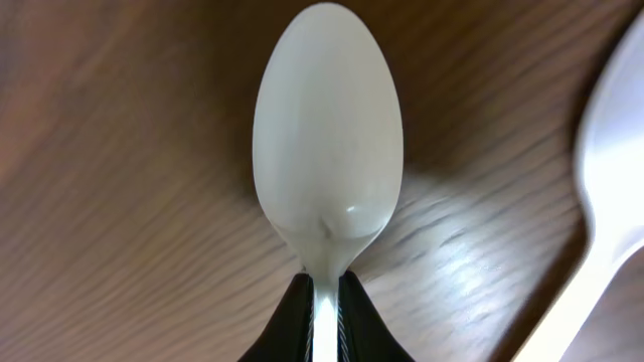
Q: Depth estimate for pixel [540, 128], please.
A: Approximately 7.5 centimeters.
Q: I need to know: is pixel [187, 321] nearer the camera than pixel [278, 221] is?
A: No
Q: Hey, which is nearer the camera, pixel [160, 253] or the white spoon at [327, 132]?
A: the white spoon at [327, 132]
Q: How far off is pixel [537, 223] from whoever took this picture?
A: About 8.4 centimeters from the camera.
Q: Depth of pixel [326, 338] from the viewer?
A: I'd estimate 10.2 centimeters.
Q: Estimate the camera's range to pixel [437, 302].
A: 10.0 centimeters from the camera.
